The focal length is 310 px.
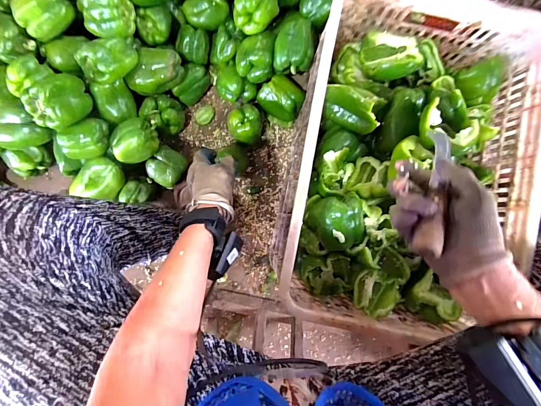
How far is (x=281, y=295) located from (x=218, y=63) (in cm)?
51.5

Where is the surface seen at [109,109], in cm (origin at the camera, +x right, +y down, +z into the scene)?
(-32.6, -18.9, 60.3)

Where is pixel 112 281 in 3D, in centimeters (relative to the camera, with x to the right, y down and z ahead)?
(-18.3, 8.9, 35.6)

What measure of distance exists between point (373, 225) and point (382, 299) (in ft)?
0.401

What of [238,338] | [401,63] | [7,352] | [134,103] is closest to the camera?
[7,352]

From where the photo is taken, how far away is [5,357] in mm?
279

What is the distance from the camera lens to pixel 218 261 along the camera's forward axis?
16.52 inches

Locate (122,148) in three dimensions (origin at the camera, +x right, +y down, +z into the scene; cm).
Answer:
(-28.8, -10.7, 58.5)

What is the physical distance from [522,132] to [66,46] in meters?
0.809

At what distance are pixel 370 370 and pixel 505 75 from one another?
0.542 meters

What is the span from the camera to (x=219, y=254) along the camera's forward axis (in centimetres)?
42.3

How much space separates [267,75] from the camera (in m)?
0.633

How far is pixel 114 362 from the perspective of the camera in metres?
0.254

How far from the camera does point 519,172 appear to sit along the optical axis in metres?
0.481

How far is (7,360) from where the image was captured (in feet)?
0.917

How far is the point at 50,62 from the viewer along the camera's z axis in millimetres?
556

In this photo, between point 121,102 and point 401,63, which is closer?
point 401,63

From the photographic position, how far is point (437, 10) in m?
0.480

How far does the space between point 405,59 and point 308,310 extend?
44.7cm

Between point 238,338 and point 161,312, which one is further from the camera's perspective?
point 238,338

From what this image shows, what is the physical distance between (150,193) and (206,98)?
259mm

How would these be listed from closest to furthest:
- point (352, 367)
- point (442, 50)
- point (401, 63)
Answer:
1. point (352, 367)
2. point (401, 63)
3. point (442, 50)

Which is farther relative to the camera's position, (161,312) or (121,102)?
(121,102)
